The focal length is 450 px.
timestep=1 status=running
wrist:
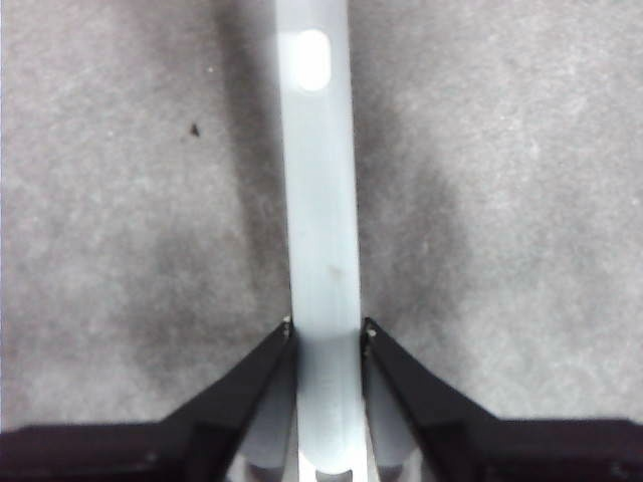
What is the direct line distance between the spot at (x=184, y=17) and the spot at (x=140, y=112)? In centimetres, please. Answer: I get 3.1 cm.
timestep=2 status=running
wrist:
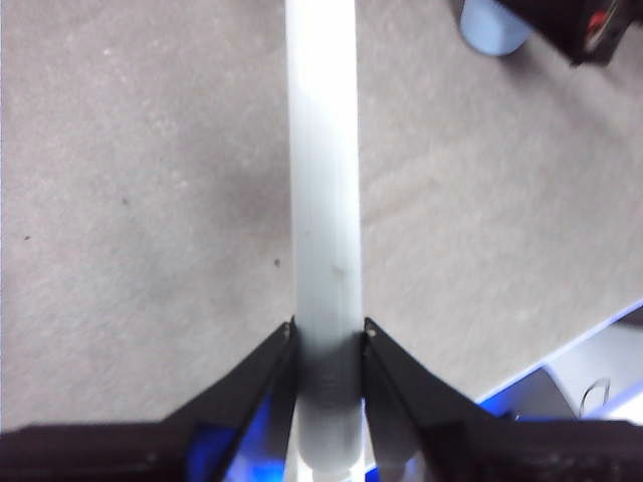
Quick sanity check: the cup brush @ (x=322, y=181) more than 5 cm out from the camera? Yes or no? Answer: Yes.
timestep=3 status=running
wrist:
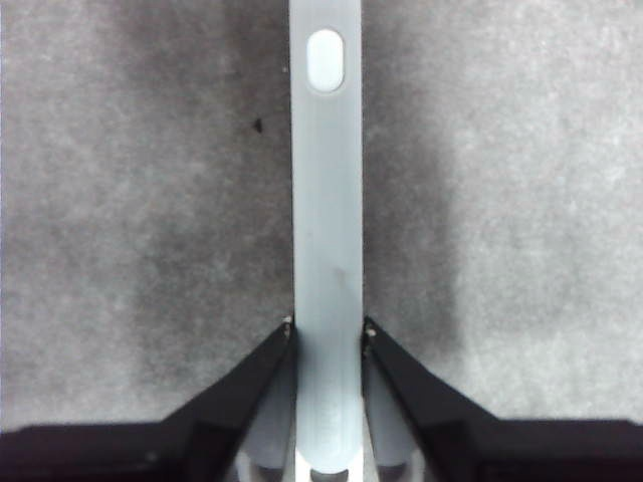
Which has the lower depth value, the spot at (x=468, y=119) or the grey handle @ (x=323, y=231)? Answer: It's the grey handle @ (x=323, y=231).
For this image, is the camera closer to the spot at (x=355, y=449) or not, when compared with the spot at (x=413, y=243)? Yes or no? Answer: Yes.
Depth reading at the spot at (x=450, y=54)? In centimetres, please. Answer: That's 14.4 cm.
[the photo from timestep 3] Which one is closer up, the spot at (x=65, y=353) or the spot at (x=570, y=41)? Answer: The spot at (x=65, y=353) is in front.
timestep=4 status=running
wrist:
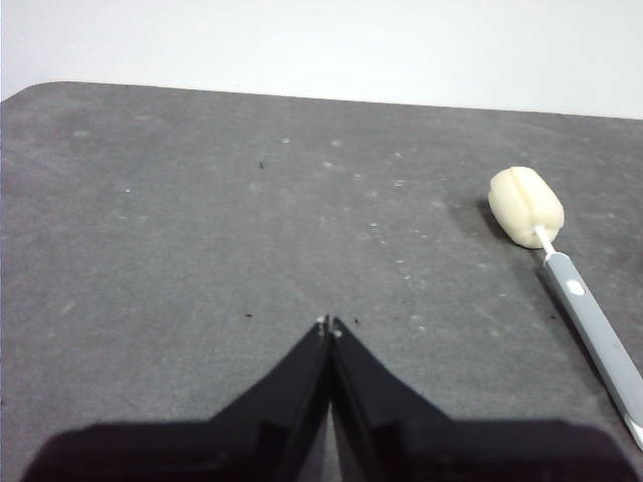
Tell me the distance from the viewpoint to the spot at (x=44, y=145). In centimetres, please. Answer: It's about 49.5 cm away.
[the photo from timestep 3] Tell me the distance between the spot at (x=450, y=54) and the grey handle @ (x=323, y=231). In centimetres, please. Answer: They're about 7.5 cm apart.
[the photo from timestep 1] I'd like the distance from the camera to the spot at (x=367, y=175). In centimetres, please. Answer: It's about 13.6 cm away.
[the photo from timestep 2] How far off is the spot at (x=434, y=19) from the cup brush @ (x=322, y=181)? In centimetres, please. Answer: Estimated: 35.5 cm.
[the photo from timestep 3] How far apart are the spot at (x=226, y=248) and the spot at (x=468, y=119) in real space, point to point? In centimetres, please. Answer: Roughly 8.5 cm.
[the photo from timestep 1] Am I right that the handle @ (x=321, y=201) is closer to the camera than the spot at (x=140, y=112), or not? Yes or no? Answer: Yes.
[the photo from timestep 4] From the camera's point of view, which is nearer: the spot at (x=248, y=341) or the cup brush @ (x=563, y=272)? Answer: The spot at (x=248, y=341) is closer to the camera.
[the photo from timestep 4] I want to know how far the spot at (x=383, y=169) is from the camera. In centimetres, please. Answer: I'd estimate 52.4 cm.
